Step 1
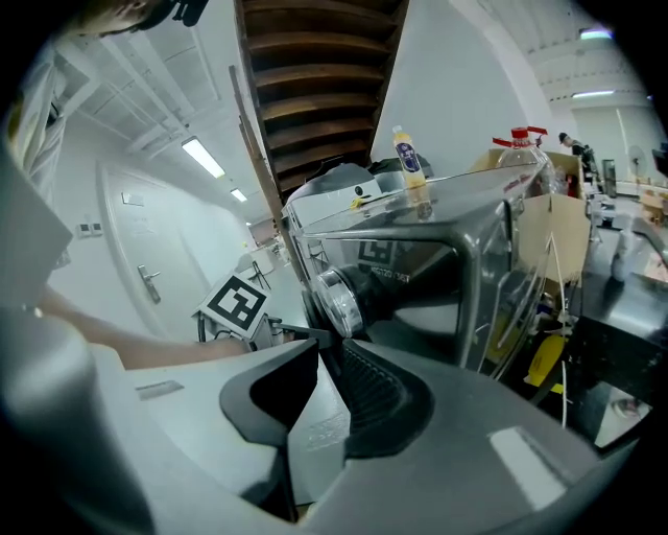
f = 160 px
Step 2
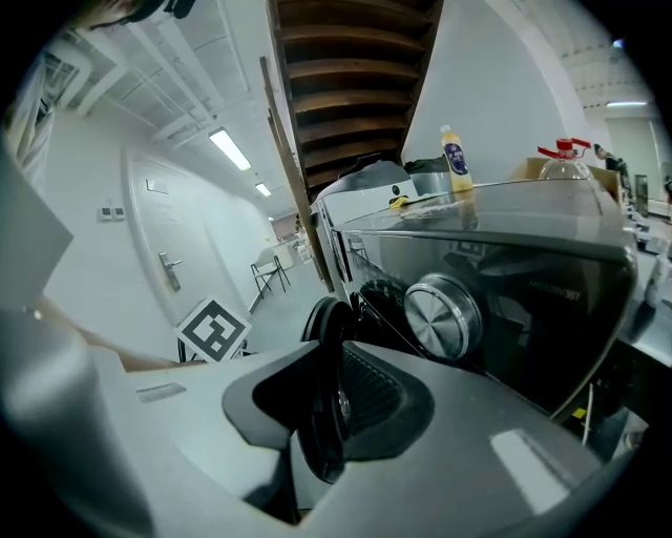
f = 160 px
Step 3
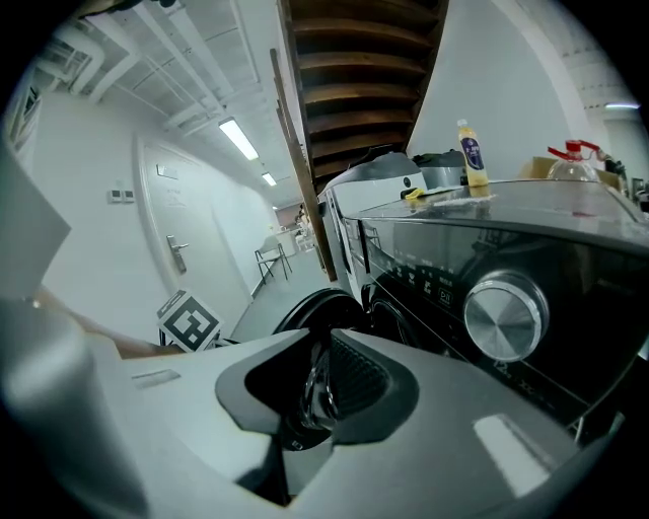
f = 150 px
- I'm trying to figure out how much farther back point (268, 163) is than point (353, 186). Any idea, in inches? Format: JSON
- {"answer_in": 98.5}
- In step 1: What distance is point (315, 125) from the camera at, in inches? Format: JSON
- {"answer_in": 45.6}
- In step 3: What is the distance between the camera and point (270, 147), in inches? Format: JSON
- {"answer_in": 99.3}
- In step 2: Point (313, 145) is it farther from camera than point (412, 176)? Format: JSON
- {"answer": true}
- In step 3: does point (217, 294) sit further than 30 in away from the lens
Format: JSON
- {"answer": true}
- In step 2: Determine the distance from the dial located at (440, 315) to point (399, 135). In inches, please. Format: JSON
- {"answer_in": 80.0}
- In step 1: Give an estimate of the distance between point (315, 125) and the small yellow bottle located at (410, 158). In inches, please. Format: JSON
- {"answer_in": 49.4}
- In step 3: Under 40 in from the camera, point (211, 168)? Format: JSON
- {"answer": false}
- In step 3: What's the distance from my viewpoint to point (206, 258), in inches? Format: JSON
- {"answer_in": 55.3}
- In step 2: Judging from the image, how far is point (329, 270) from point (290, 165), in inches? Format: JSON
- {"answer_in": 49.5}
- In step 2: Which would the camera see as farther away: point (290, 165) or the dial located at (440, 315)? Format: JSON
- {"answer": "point (290, 165)"}
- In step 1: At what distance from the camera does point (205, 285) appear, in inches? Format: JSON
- {"answer_in": 66.1}
